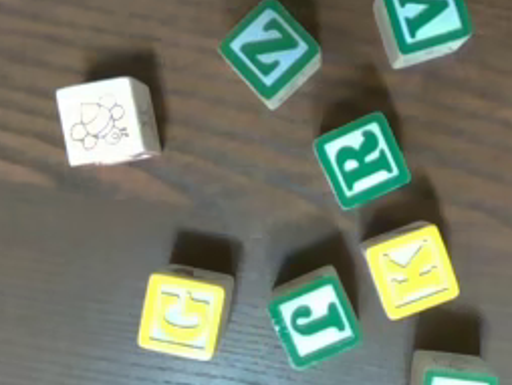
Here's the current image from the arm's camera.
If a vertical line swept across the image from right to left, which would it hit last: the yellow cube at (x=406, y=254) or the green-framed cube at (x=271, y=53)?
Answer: The green-framed cube
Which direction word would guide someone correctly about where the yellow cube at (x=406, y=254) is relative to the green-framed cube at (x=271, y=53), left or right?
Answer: Right
